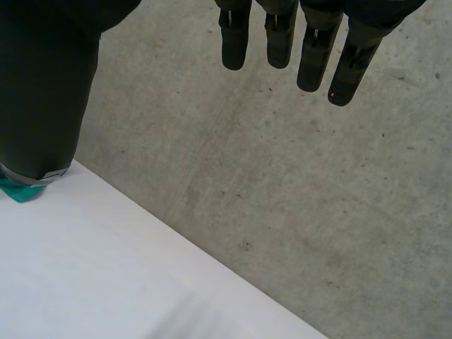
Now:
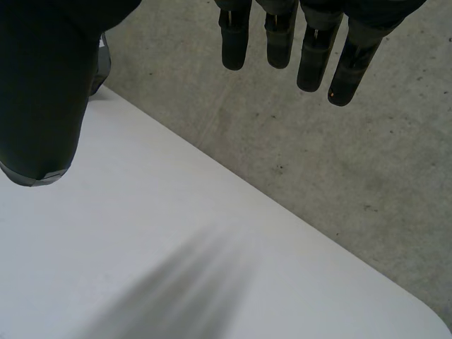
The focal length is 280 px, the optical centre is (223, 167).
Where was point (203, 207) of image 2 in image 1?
[167, 297]
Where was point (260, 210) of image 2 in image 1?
[226, 291]
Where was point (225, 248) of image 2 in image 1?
out of view
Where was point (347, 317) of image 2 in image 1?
out of view
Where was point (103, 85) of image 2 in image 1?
[75, 160]
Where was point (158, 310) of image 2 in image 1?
out of view
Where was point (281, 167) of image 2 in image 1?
[247, 244]
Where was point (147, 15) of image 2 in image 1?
[122, 99]
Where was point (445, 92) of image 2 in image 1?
[385, 178]
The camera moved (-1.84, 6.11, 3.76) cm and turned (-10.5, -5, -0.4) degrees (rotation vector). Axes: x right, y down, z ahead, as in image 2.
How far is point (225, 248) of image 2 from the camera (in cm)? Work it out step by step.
In image 1: out of view, so can't triangulate
Estimated depth ≈ 39.7 cm
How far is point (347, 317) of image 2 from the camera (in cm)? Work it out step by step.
In image 1: out of view, so can't triangulate
Estimated depth ≈ 40.1 cm
